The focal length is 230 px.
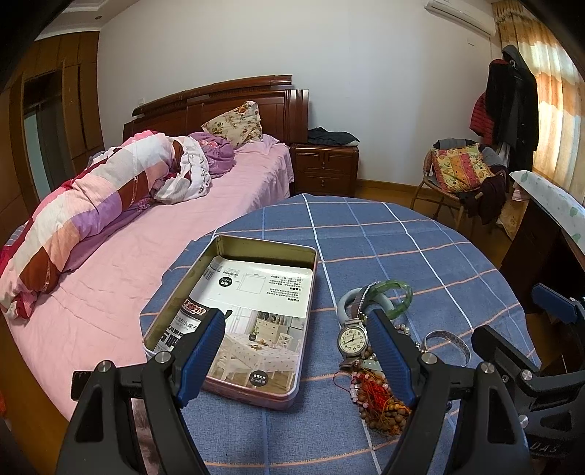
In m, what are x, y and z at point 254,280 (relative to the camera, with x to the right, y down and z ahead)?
(-0.056, 0.038, 0.310)

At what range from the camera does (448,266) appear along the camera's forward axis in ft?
1.077

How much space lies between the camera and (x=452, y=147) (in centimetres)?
122.5

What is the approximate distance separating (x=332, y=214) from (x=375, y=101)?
6.034ft

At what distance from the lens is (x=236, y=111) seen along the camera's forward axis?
1497 mm

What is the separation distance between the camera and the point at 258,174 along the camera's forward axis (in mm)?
1128

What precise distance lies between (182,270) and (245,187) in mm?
749

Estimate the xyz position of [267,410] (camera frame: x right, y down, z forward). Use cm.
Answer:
(-2.5, 14.7, 17.2)

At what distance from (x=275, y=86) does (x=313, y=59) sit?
43.4 centimetres

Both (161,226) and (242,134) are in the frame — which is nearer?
(161,226)

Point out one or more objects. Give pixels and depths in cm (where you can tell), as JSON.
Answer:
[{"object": "bed", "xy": [205, 205], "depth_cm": 84.6}, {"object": "open tin box", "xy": [234, 314], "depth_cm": 26.1}, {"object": "pale bangle", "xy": [347, 301]}, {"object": "wristwatch", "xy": [353, 340], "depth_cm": 22.5}]

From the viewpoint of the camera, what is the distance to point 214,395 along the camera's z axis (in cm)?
17.9

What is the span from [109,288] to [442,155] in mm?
1884

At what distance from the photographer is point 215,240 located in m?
0.315

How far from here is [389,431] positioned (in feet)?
0.472

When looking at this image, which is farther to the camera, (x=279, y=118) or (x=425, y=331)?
(x=279, y=118)

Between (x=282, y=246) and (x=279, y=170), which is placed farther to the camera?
(x=279, y=170)

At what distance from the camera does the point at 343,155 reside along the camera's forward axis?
62.57 inches
